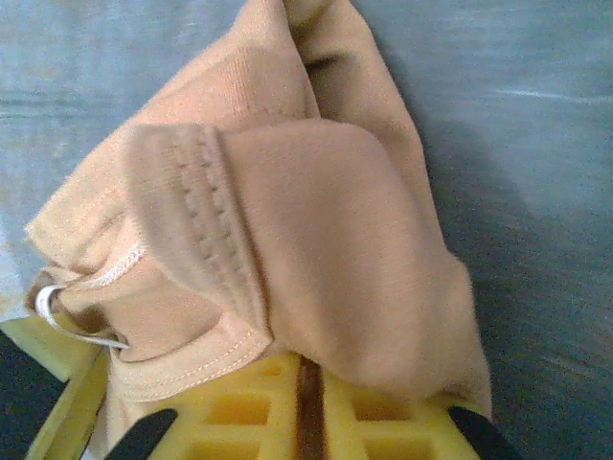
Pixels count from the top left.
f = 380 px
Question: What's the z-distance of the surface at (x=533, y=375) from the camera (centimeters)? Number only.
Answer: 7.0

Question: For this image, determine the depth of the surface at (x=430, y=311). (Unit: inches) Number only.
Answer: 2.6

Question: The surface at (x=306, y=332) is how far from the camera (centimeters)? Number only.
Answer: 6.7

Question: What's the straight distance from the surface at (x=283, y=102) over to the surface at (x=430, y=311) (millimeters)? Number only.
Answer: 47

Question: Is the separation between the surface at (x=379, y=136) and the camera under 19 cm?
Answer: Yes.

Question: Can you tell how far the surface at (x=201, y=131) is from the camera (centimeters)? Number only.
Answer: 6.1

